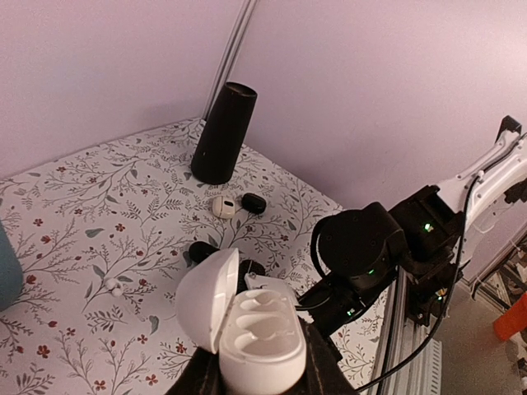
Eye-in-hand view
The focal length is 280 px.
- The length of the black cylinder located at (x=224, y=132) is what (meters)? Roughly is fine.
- It's 0.22 m long.
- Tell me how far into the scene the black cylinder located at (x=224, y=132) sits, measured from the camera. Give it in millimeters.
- Close to 542 mm.
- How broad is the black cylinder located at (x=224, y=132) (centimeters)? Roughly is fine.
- Around 8 cm across.
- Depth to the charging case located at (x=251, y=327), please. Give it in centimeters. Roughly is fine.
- Maybe 7 cm.
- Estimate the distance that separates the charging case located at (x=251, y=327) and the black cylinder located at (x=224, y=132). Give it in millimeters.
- Around 499 mm, point to point.
